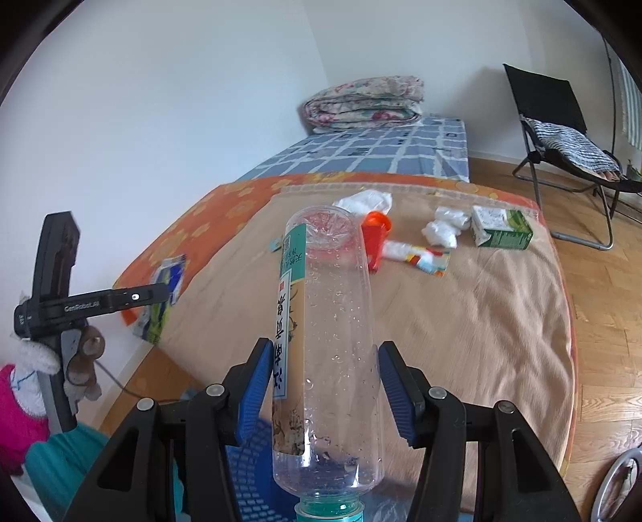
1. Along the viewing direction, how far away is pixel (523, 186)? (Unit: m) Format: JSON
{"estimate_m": 1.033}
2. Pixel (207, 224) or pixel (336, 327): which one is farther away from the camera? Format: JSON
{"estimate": "pixel (207, 224)"}
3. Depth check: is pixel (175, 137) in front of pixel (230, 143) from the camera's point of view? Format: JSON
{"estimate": true}
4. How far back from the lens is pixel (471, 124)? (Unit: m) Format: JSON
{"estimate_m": 1.262}
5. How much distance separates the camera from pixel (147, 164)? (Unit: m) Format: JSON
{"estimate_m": 0.693}
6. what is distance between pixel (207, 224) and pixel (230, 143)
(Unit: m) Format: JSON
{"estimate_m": 0.581}
